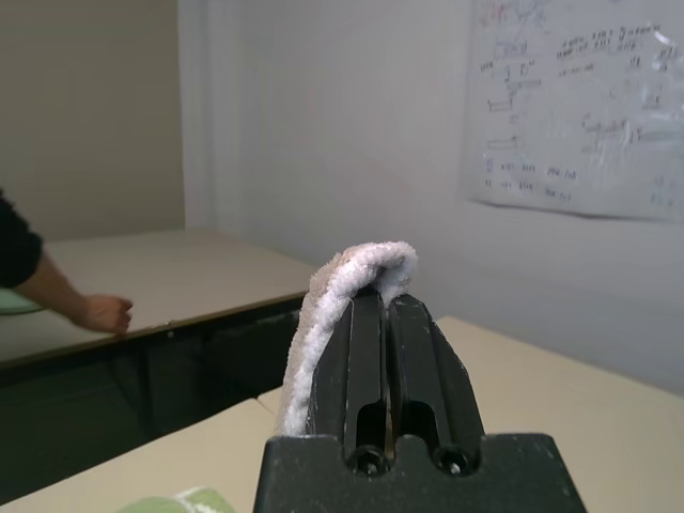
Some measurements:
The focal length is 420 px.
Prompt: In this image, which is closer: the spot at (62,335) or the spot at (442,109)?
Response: the spot at (62,335)

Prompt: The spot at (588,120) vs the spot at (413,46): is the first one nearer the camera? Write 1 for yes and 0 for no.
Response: 1

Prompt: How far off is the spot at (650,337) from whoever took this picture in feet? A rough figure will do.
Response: 3 feet

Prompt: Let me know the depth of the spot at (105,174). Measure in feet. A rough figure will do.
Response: 7 feet

